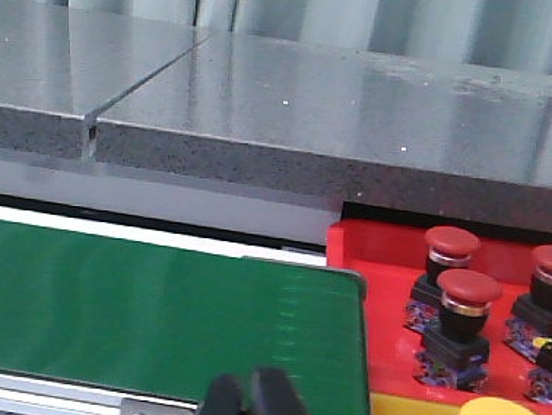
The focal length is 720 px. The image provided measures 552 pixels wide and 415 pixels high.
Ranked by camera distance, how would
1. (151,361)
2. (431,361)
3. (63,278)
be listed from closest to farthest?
(151,361), (63,278), (431,361)

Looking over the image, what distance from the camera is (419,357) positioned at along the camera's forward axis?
465 mm

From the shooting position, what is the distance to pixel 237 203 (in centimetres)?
63.0

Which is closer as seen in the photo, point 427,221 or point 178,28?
point 427,221

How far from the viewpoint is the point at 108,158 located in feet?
2.01

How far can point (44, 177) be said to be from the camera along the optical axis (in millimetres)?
639

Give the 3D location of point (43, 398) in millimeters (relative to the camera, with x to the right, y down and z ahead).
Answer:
(-103, 84, 313)

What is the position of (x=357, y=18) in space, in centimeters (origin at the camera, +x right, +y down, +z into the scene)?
(13.6, -31.8, 123.6)

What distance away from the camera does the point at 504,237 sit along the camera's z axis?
61.2cm

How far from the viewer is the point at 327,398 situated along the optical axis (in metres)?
0.33

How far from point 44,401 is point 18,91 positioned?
0.41m

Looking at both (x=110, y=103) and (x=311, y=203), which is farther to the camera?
(x=110, y=103)

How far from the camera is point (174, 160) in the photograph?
60.6cm

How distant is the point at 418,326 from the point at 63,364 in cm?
28.3

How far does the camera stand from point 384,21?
4.093 feet

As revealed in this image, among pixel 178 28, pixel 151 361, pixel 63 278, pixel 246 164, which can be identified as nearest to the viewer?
pixel 151 361

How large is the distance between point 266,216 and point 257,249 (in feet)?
0.10

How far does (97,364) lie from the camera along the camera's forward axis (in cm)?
32.5

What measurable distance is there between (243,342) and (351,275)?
0.11 m

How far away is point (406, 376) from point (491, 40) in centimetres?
89.9

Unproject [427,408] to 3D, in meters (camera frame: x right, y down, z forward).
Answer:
(0.083, 0.111, 0.400)

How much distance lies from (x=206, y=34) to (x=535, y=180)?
65.3 centimetres
